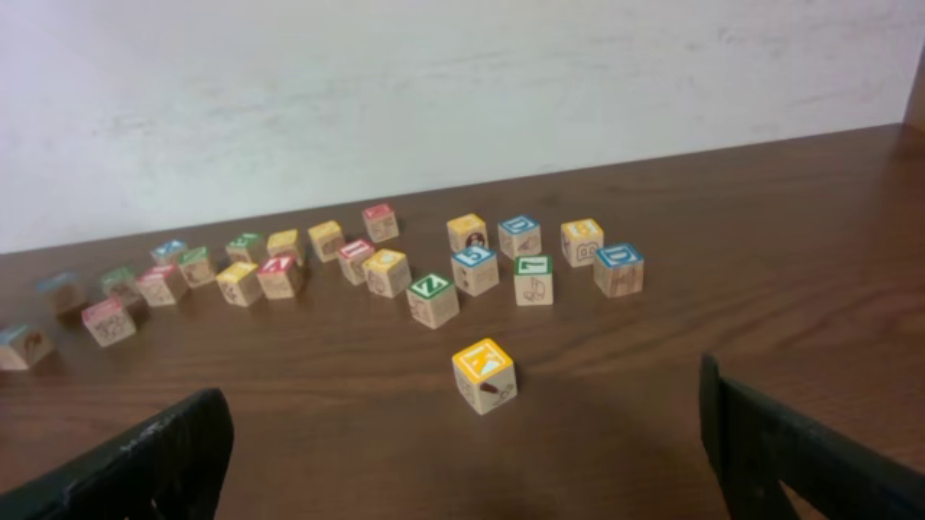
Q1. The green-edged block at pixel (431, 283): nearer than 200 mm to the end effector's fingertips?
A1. No

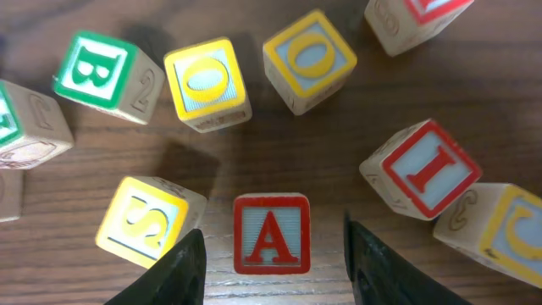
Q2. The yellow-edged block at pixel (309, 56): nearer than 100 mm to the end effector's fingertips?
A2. Yes

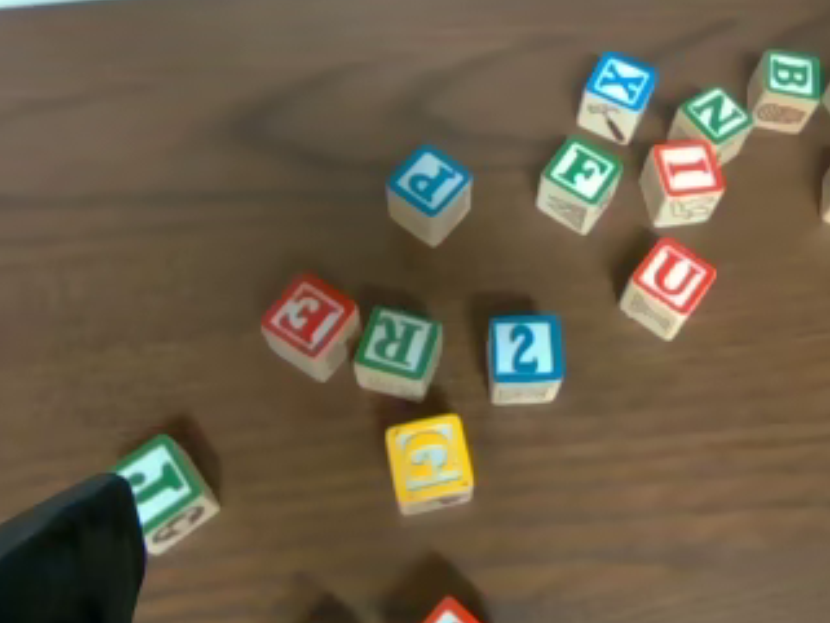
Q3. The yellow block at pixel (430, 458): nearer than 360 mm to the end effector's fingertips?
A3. Yes

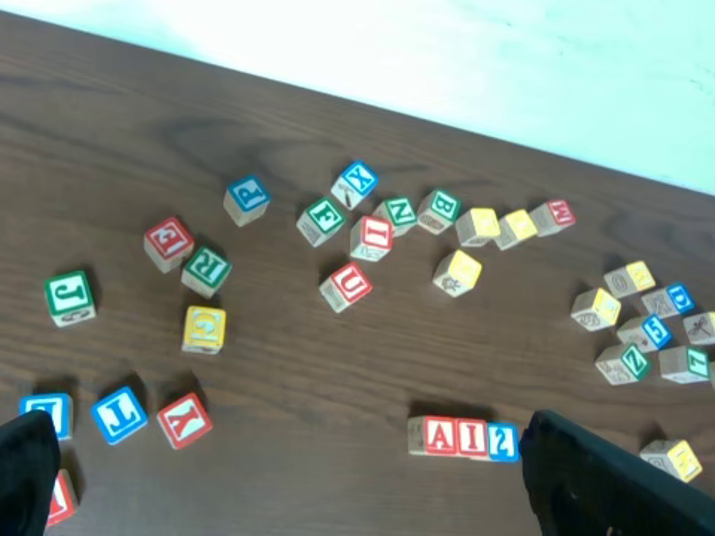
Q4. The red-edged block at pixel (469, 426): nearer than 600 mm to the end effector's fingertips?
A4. Yes

